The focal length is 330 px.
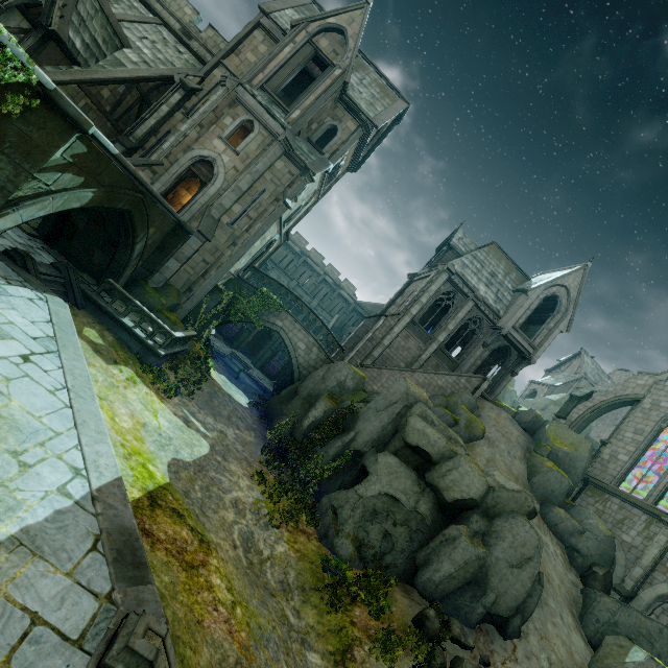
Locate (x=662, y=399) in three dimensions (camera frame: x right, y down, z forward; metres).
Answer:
(22.54, 4.48, 22.94)

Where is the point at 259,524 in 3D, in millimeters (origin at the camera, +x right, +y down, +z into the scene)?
(-2667, 6808, 11938)

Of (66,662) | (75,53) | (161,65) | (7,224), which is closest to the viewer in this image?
(66,662)

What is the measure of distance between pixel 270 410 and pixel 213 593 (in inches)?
633

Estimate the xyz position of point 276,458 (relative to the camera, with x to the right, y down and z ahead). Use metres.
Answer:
(-3.06, 6.60, 17.67)

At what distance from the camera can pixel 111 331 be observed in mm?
14234

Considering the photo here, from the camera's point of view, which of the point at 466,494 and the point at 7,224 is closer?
the point at 7,224

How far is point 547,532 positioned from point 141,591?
20093mm

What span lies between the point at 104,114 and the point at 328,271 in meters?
29.7

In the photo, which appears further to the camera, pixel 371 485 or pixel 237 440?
pixel 237 440

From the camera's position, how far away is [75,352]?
938 centimetres

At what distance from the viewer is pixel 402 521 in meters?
14.1

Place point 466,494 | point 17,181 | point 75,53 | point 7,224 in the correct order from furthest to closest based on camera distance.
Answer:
1. point 75,53
2. point 466,494
3. point 7,224
4. point 17,181

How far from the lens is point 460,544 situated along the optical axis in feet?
41.1

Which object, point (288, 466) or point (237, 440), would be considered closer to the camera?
point (237, 440)

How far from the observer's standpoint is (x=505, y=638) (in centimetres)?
1173

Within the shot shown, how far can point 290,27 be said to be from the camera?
19.3 metres

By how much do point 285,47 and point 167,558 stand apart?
24436 millimetres

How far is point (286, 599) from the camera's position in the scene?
10039mm

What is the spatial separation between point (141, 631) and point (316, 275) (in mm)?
42611

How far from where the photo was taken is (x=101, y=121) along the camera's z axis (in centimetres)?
1856

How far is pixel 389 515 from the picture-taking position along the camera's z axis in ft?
46.6

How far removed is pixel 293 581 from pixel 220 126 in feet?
71.8
